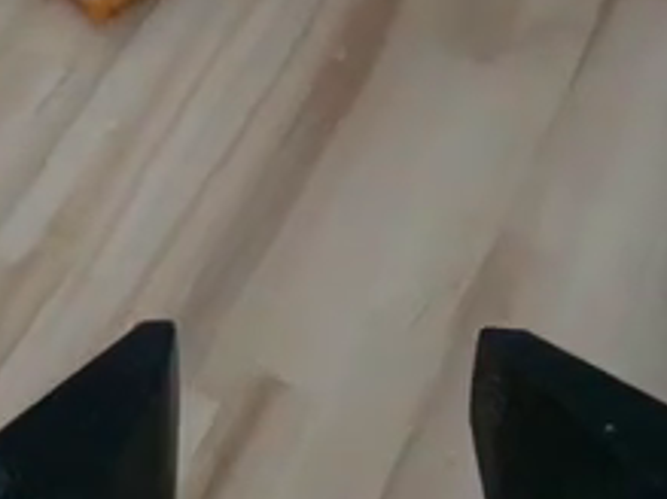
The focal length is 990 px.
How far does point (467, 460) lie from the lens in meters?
0.51

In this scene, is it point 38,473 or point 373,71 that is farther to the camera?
point 373,71

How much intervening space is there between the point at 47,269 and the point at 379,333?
185 millimetres

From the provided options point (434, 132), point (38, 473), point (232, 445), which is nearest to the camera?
point (38, 473)

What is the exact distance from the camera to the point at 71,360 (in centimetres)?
51.4

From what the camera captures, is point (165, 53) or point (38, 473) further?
point (165, 53)

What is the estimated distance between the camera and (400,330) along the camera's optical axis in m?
0.54

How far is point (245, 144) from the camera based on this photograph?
1.901 ft

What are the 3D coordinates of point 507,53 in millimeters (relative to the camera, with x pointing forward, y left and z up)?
(623, -107, 123)

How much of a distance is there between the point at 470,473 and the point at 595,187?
0.19 metres

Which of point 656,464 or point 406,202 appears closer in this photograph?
point 656,464

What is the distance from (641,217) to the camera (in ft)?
1.91

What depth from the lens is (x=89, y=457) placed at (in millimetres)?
72

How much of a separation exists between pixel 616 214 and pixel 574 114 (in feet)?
0.23

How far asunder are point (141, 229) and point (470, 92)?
0.22 metres

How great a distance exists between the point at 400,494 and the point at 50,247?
9.06 inches

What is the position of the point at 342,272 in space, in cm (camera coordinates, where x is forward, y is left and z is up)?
(55.0, -0.4, -1.2)

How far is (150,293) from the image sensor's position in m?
0.53

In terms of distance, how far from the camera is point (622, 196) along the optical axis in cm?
58.7

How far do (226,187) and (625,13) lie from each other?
0.28 m

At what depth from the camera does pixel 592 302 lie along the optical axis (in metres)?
0.56

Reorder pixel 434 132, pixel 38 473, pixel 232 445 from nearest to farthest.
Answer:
pixel 38 473 < pixel 232 445 < pixel 434 132

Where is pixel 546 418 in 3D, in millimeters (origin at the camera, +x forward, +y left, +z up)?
(88, -18, -14)
